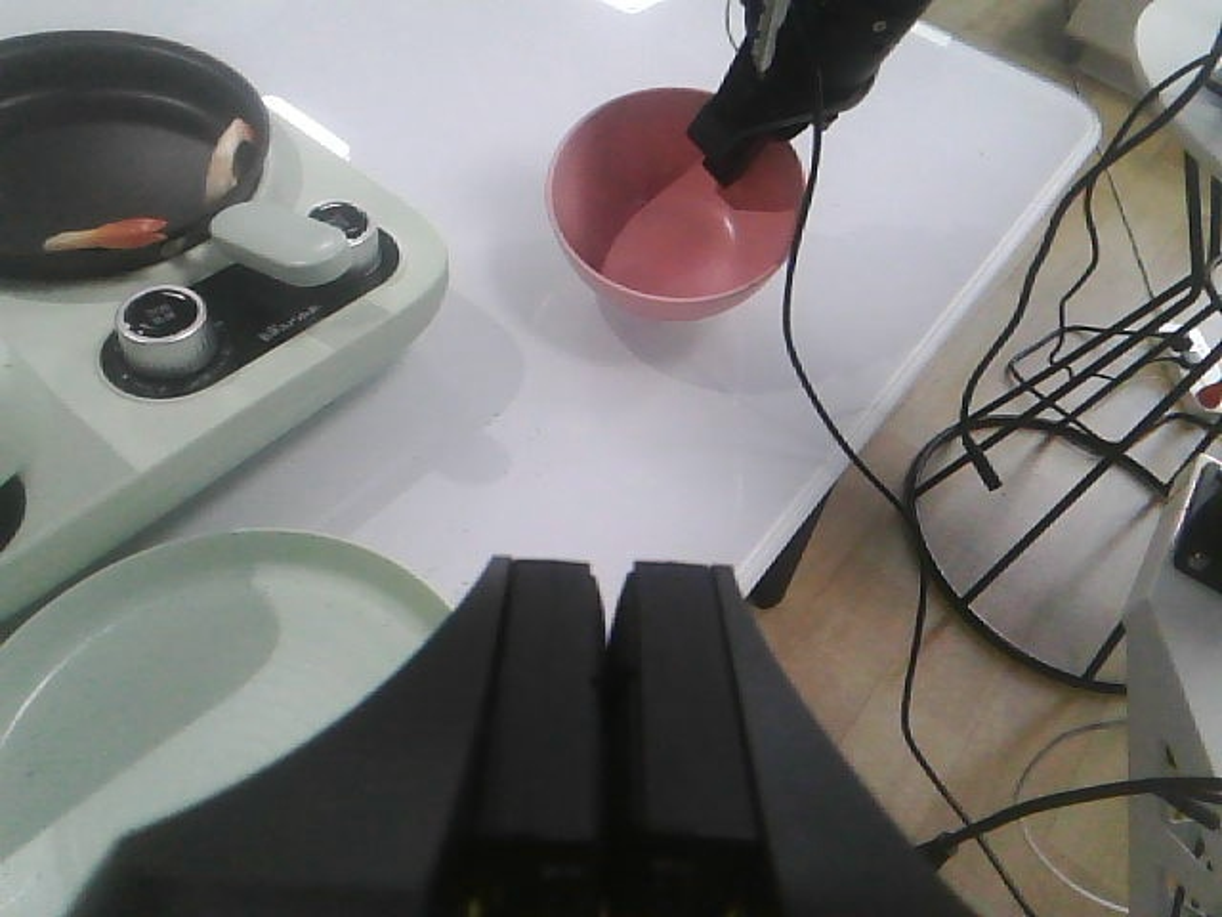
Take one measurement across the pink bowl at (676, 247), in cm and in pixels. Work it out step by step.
Real size ≈ 12.8 cm
Edges: (565, 137), (774, 271)
Apparent size = sqrt((774 - 565)^2 + (271 - 137)^2) = 248 px
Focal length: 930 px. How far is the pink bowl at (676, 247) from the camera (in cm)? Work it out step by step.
Depth = focal length * real size / apparent size = 930 * 12.8 / 248 = 48.0 cm
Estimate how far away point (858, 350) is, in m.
0.53
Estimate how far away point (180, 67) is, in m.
0.48
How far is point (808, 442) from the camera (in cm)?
47.7
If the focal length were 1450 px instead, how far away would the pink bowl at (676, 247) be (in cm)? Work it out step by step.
Depth = focal length * real size / apparent size = 1450 * 12.8 / 248 = 74.8 cm
